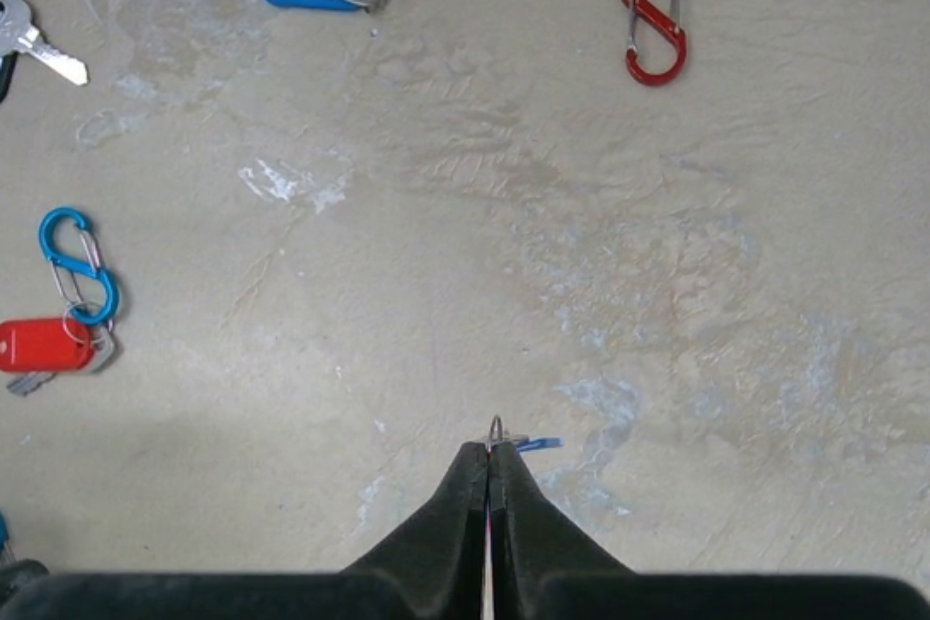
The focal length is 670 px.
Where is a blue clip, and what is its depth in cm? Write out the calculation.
Position in the image: (91, 266)
Edges: (54, 209), (103, 322)
Apparent span = √((103 − 54)² + (322 − 209)²) = 123 px
Physical span ≈ 5.3 cm
Depth = focal length × physical span / apparent span = 670 × 5.3 / 123 = 28.9 cm
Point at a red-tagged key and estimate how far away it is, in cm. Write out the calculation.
Position in the image: (57, 343)
Edges: (39, 319), (41, 371)
Apparent span = √((41 − 39)² + (371 − 319)²) = 52 px
Physical span ≈ 2.1 cm
Depth = focal length × physical span / apparent span = 670 × 2.1 / 52 = 27.1 cm
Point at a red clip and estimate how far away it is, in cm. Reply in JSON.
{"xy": [642, 9], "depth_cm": 24.8}
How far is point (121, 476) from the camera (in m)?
0.277
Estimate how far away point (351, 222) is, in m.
0.266
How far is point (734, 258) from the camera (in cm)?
25.1
